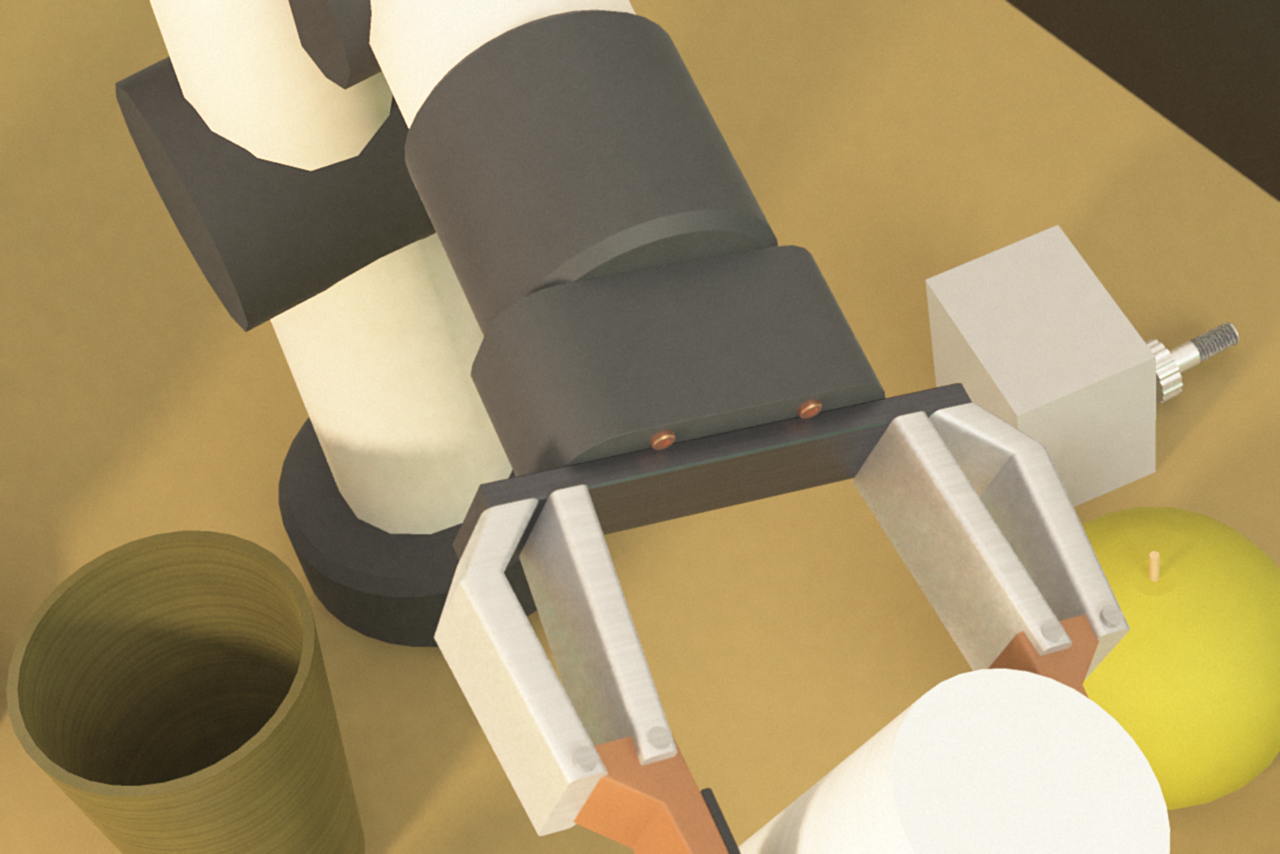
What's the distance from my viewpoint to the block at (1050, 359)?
76.3 centimetres
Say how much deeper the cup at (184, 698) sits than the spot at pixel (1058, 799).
29.4 centimetres
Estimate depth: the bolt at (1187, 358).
81.0 centimetres
